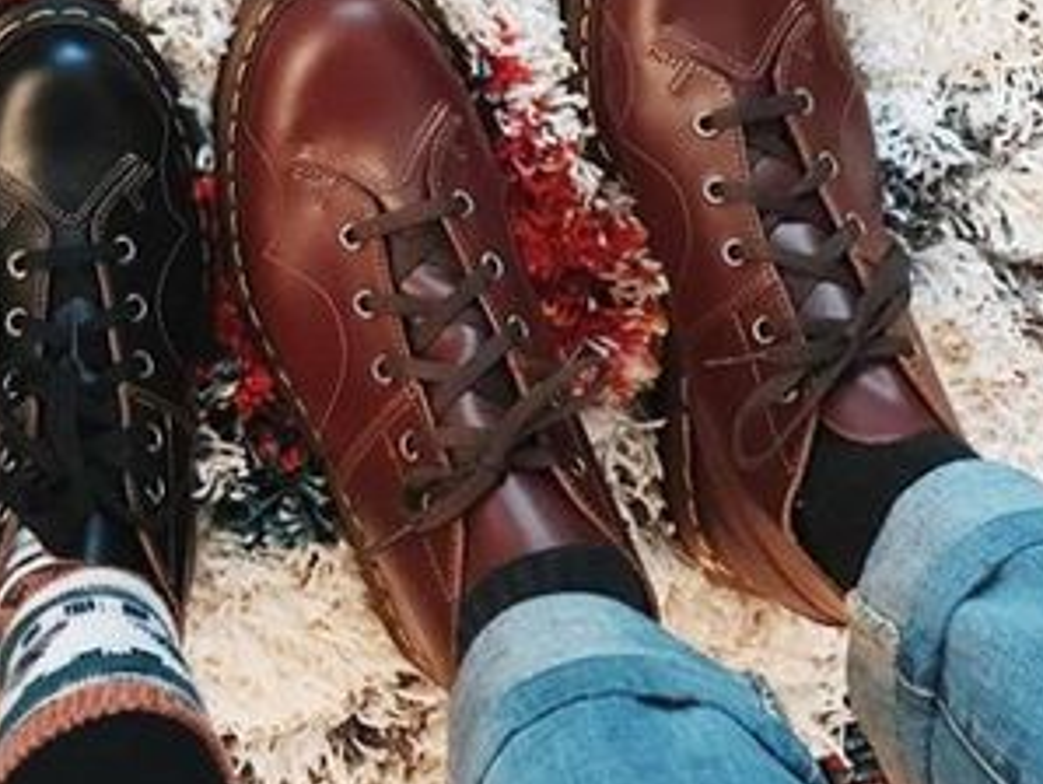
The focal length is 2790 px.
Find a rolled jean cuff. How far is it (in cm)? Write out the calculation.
Pixel: (586, 673)
Opposite edges: (453, 701), (757, 680)
Apparent span = sqrt((757 - 453)^2 + (701 - 680)^2) = 305 px
True span: about 9.8 cm
Depth = focal length * true span / apparent span = 2790 * 9.8 / 305 = 89.6 cm
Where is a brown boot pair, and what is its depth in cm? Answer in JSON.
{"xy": [463, 302], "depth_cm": 104.9}
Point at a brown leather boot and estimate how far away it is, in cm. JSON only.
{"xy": [747, 197], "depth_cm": 106.1}
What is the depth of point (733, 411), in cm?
104.9
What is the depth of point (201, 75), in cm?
107.6
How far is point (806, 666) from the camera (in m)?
1.090
